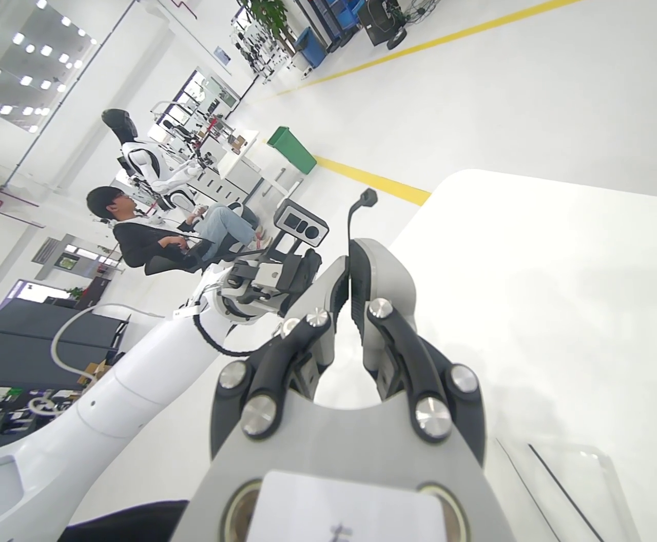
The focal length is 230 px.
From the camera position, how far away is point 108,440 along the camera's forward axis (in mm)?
264

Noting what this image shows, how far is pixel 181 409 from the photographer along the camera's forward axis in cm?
196.5

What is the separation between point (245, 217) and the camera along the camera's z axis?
2660mm

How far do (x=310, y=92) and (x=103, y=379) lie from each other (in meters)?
4.796

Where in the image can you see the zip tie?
(368, 198)

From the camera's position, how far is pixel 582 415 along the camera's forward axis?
0.738ft

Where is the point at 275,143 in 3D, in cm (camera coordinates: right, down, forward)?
(-72.2, -109.8, 227.5)

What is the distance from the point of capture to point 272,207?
2771 millimetres

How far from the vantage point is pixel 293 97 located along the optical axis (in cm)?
451.3

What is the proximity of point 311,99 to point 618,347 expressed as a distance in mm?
4535

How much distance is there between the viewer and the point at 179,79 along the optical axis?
5.488m

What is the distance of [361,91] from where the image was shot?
2.732 m

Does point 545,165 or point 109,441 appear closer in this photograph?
point 109,441

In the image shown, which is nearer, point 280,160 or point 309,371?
point 309,371

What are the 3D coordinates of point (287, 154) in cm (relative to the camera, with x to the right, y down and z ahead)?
(-63.2, -103.2, 238.4)

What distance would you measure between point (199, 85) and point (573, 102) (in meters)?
7.242

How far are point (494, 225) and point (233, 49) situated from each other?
7746mm

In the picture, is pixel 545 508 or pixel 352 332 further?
pixel 352 332
